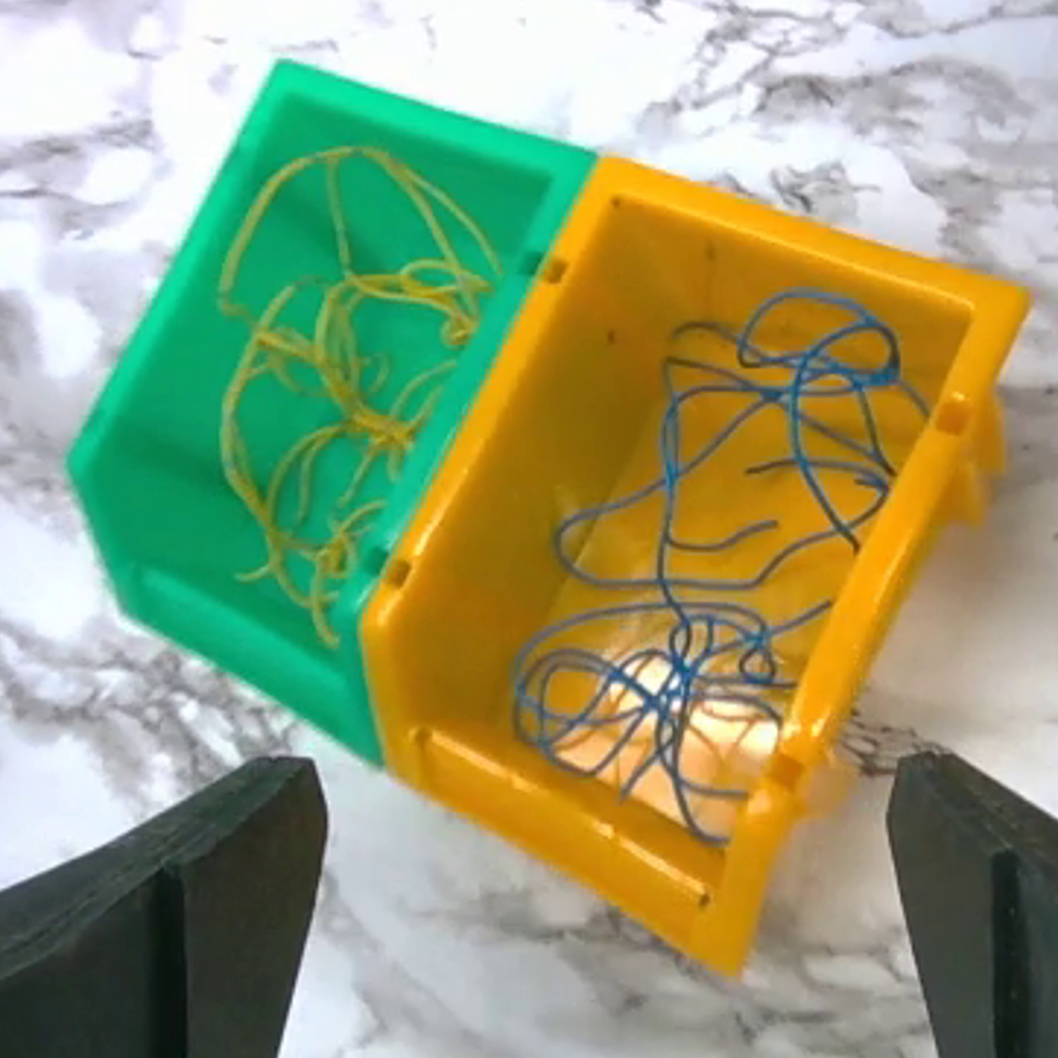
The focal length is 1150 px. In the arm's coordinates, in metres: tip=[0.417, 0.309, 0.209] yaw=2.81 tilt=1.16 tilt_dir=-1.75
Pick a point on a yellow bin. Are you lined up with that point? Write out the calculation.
Yellow bin: pixel (659, 252)
Where the gripper would land, going straight down: (846, 864)
Error right in the image ≈ -0.032 m
Error up in the image ≈ 0.163 m
Image right, in the arm's axes = (cos(yaw), sin(yaw)) = (cos(2.81), sin(2.81)) = (-0.946, 0.326)
Image up, in the arm's axes = (-sin(yaw), cos(yaw)) = (-0.326, -0.946)
Move = error right × image right + error up × image up = -0.032 × (-0.946, 0.326) + 0.163 × (-0.326, -0.946) = (-0.023, -0.165) m
Goal = tip + move = (0.417, 0.309) + (-0.023, -0.165) = (0.394, 0.144) m
Distance to move = √((-0.023)² + (-0.165)²) = 0.167 m
Lined up (within 0.02 m)? 0.167 ≥ 0.02, so no
